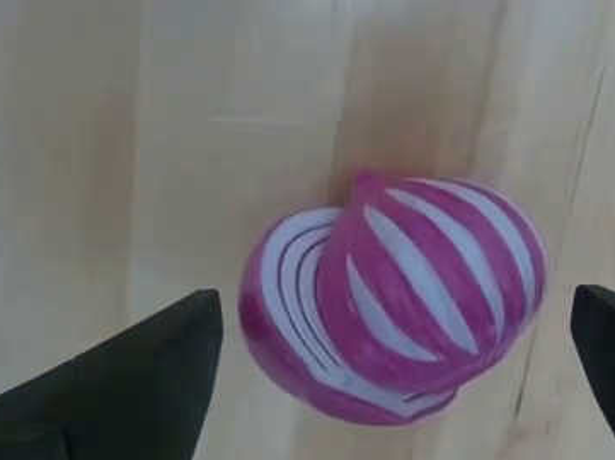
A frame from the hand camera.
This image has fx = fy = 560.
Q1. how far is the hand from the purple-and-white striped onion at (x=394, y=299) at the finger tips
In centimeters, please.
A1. 0.9

